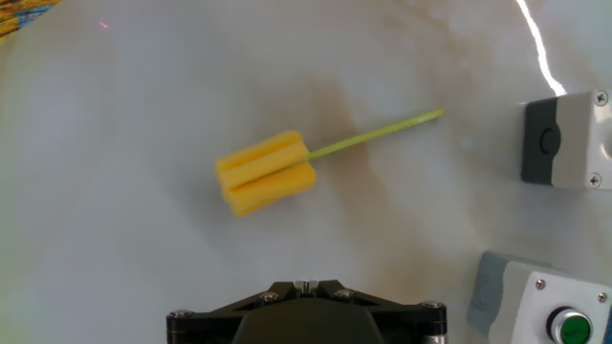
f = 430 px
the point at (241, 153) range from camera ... 327mm
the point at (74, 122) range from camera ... 350mm
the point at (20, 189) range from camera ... 347mm
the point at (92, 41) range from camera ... 349mm
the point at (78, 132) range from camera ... 350mm
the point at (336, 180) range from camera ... 376mm
